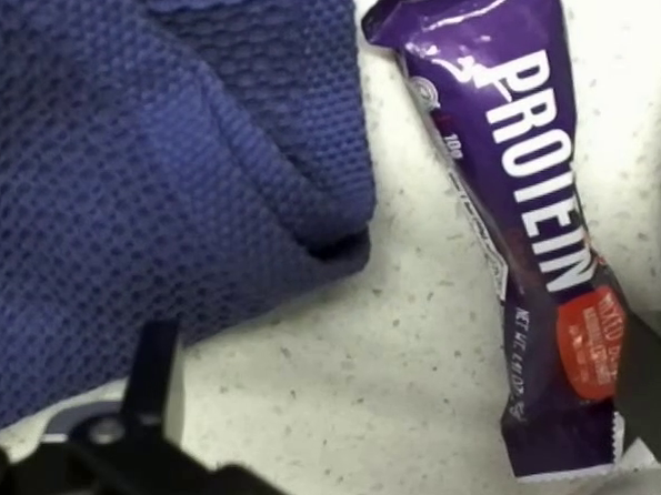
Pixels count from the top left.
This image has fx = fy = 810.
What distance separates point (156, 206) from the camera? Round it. 19 centimeters.
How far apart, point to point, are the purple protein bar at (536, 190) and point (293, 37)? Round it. 7 centimeters.
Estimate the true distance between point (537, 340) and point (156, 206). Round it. 10 centimeters.
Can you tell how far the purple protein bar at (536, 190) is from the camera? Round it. 20 centimeters.
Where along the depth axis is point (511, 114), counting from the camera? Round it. 19 centimeters.
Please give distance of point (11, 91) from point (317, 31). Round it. 7 centimeters.
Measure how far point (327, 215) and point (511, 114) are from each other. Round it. 5 centimeters.
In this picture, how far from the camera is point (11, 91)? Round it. 18 centimeters.
